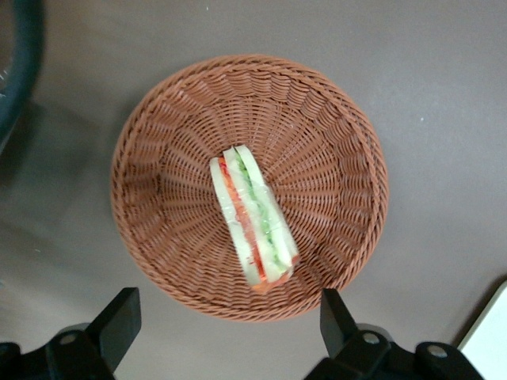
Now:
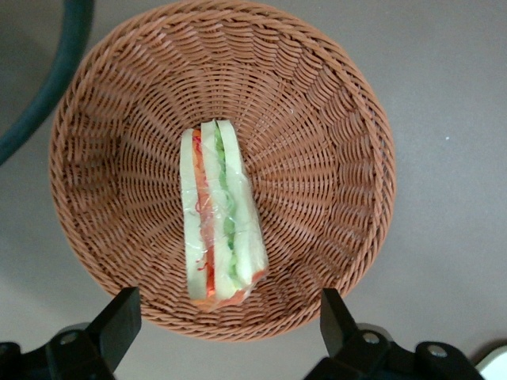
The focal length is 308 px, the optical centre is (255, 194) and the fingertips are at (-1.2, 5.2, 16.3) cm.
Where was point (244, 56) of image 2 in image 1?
[245, 92]
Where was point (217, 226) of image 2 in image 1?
[256, 228]
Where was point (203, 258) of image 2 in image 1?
[251, 254]
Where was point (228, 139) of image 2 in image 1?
[248, 160]
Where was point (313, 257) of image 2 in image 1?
[333, 238]
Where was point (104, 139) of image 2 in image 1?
[148, 180]
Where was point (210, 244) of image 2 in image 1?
[254, 243]
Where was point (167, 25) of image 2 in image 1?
[184, 85]
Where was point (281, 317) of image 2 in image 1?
[318, 291]
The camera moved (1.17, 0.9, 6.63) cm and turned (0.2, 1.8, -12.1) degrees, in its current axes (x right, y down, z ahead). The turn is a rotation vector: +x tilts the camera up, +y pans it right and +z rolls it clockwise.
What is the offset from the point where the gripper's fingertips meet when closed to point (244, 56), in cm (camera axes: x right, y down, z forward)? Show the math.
Match in image 1: (245, 92)
Lens distortion: small
With the camera's turn undone = (245, 92) rotated by (-0.2, -1.8, 12.1) degrees = (257, 92)
Disparity in y = 92 - 56 = 36 px
Pixels from centre = 92 - 194 = -102 px
Depth = (focal length * move down - pixels from centre * move ahead) / disparity = (308 * 0.9 - (-102) * 6.63) / 36 = (277.2 - (-676.26)) / 36 = 953.46 / 36 = 26.5 cm
Right of the camera = (x - centre x) * depth / focal length = (244 - 255) * 26.5 / 308 = -0.9 cm
Down from the camera = (y - centre y) * depth / focal length = (56 - 194) * 26.5 / 308 = -11.9 cm
From the fingertips = (right, down, depth) - fingertips = (-0.9, -11.9, 26.5) - (-1.2, 5.2, 16.3) = (0.3, -17.1, 10.2) cm
Between the fingers? no
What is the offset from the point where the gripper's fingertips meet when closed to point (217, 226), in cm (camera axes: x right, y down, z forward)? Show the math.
Match in image 1: (256, 228)
Lens distortion: small
With the camera's turn undone = (256, 228) rotated by (-0.2, -1.8, 12.1) degrees = (239, 228)
Disparity in x = 239 - 217 = 22 px
Pixels from centre = 239 - 255 = -16 px
Depth = (focal length * move right - pixels from centre * move ahead) / disparity = (308 * 1.17 - (-16) * 6.63) / 22 = (360.36 - (-106.08)) / 22 = 466.44 / 22 = 21.2 cm
Right of the camera = (x - centre x) * depth / focal length = (217 - 255) * 21.2 / 308 = -2.6 cm
Down from the camera = (y - centre y) * depth / focal length = (226 - 194) * 21.2 / 308 = 2.2 cm
From the fingertips = (right, down, depth) - fingertips = (-2.6, 2.2, 21.2) - (-1.2, 5.2, 16.3) = (-1.4, -3.0, 4.9) cm
Between the fingers? no
